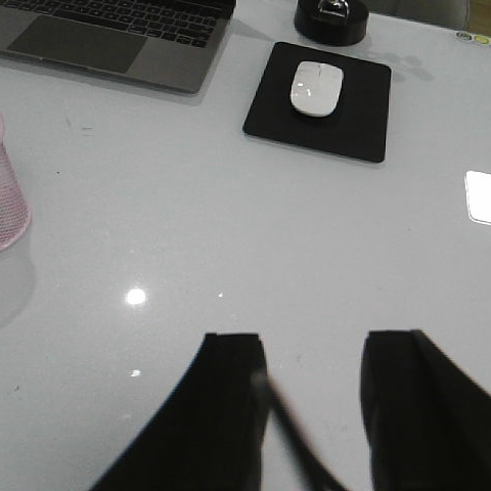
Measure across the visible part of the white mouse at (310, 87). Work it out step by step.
Actual size ≈ 5.7 cm
Edge pixels: (293, 83), (338, 95)
Size in the image = √((338 − 293)² + (95 − 83)²) = 47 px
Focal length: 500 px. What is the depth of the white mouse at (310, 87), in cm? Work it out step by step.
Distance from the camera = focal length × actual size ÷ size in the image = 500 × 5.7 ÷ 47 = 60.6 cm
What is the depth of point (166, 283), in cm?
42.6
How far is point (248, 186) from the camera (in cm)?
51.4
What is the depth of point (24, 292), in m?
0.401
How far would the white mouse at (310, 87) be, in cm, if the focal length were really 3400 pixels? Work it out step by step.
Distance from the camera = focal length × actual size ÷ size in the image = 3400 × 5.7 ÷ 47 = 412.3 cm
